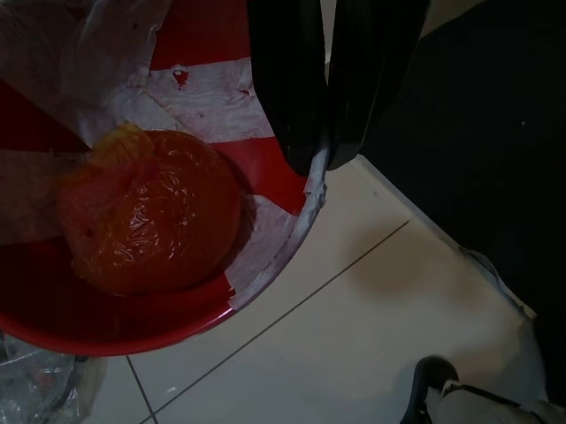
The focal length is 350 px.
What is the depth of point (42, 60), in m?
0.141
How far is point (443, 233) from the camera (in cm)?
63.5
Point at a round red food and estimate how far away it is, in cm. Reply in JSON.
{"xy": [154, 230], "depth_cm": 11.0}
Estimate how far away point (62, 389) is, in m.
0.521
